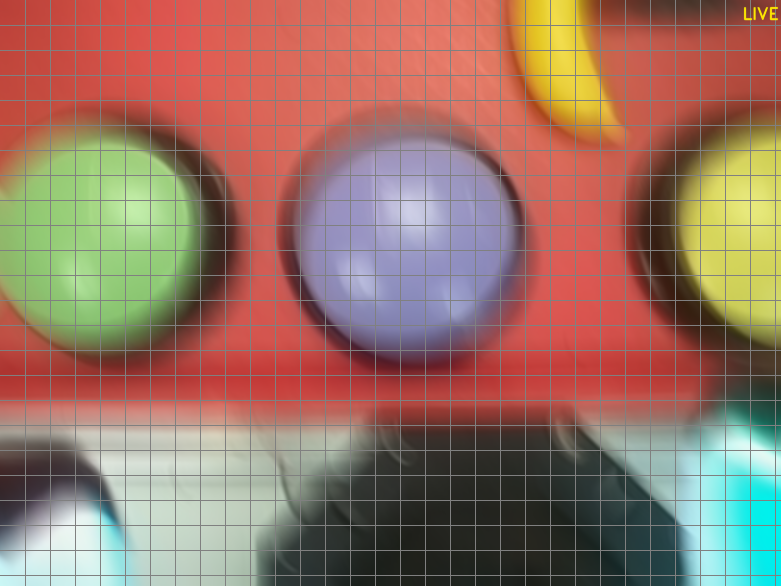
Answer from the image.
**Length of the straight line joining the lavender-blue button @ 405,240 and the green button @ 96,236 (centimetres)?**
Around 10.0cm.

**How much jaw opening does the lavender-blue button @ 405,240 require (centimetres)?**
My estimate is 7.9cm.

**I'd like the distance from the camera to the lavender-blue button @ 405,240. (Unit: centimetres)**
I'd say 24.8cm.

